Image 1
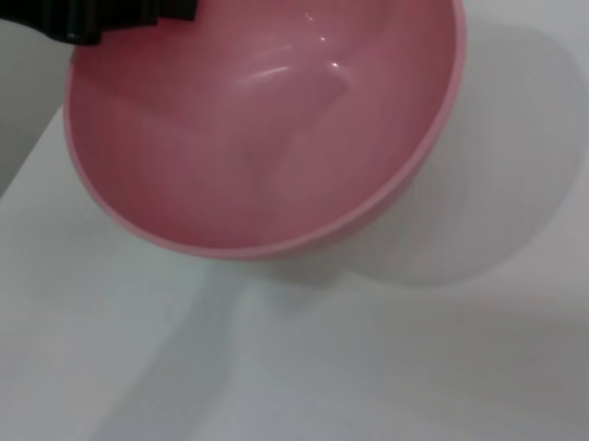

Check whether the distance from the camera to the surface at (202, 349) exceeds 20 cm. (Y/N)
Y
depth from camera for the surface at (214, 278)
about 33.9 cm
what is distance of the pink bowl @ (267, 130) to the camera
about 30.9 cm
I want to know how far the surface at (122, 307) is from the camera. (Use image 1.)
about 36.6 cm
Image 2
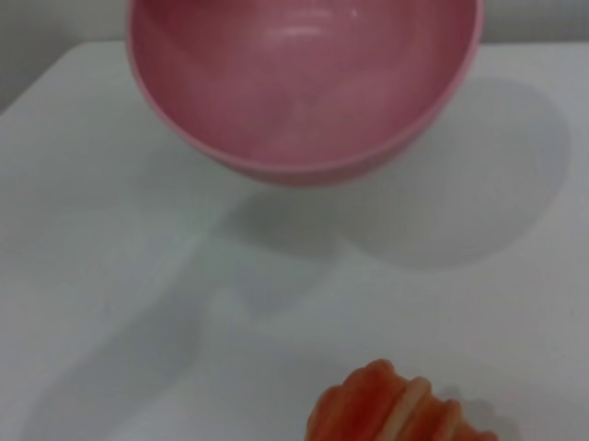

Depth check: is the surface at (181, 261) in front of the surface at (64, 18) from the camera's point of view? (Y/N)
Y
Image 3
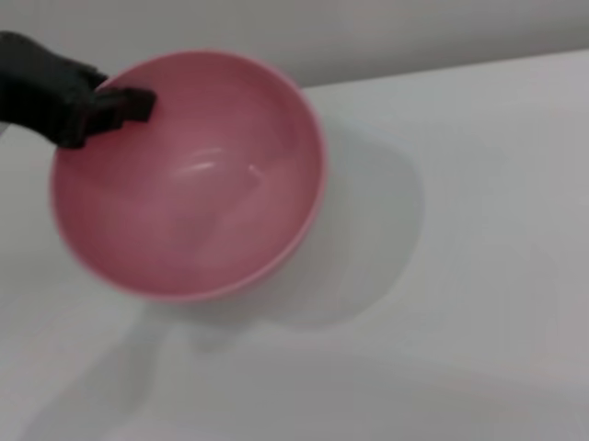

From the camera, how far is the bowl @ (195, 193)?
about 41.4 cm
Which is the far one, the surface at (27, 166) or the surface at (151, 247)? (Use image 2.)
the surface at (27, 166)
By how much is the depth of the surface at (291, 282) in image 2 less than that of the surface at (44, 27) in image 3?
23.0 cm
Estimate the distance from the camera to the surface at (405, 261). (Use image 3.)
about 37.5 cm
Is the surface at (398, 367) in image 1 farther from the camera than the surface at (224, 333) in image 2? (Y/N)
N
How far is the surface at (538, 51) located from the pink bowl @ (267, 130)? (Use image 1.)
about 15.2 cm
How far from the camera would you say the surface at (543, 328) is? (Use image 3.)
about 31.0 cm
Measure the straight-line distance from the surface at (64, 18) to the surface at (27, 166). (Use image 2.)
about 21.8 cm
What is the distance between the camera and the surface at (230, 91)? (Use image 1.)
about 31.3 cm
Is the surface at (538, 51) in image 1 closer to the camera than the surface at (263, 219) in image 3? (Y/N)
Y
